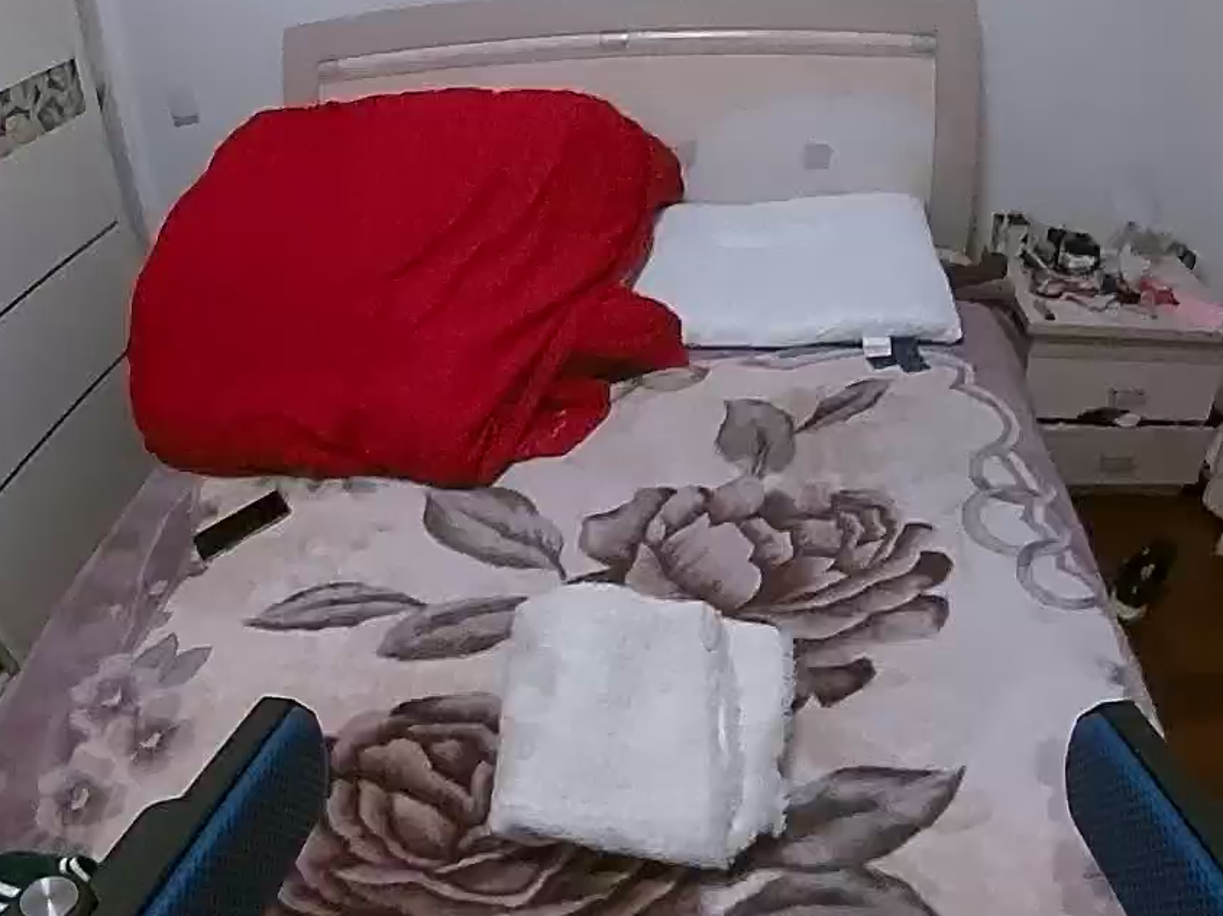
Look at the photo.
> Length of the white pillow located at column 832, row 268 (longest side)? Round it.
0.5 meters or so.
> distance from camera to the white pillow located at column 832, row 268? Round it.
Somewhere near 1.5 meters.
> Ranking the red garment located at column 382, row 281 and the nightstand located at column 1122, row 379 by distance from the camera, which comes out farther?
The nightstand is more distant.
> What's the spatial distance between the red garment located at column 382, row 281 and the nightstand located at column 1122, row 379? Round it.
Around 1.3 meters.
